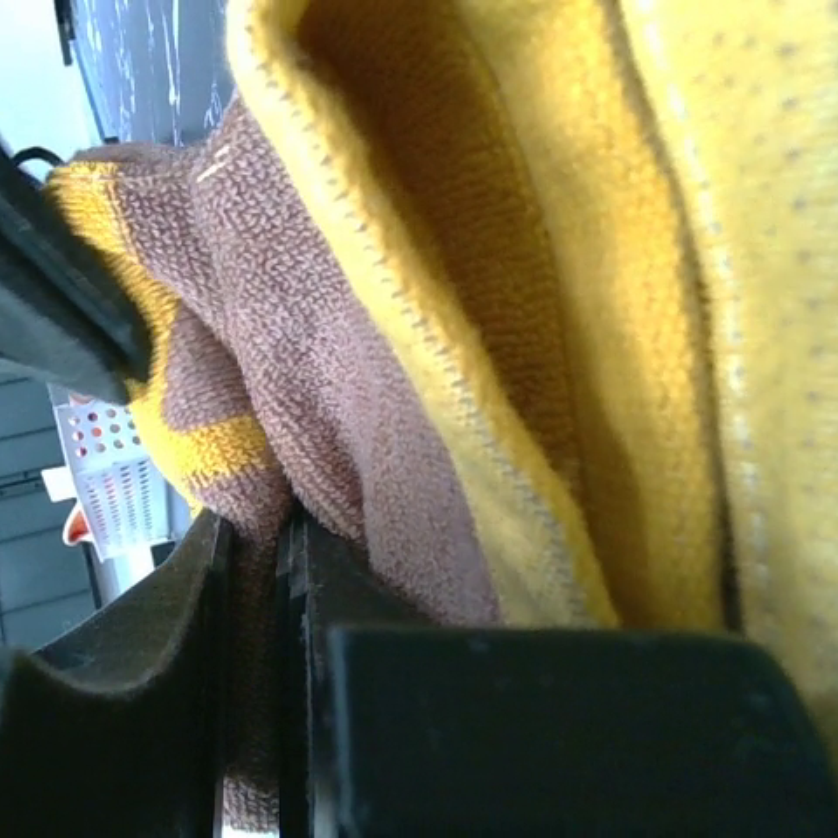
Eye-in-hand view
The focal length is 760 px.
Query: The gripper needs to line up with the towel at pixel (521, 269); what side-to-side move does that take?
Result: Right: 0.030 meters.
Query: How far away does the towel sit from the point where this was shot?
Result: ~0.078 meters.
